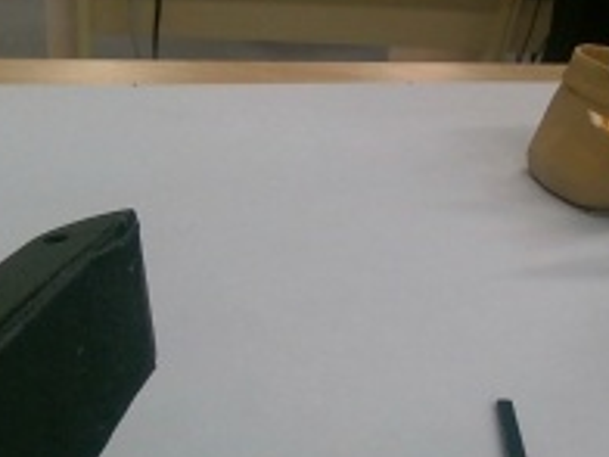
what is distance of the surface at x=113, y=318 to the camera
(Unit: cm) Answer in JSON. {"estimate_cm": 8.5}
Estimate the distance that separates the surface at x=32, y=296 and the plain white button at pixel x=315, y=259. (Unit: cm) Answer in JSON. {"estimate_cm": null}
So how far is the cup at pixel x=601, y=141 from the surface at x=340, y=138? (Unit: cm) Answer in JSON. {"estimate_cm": 15.0}
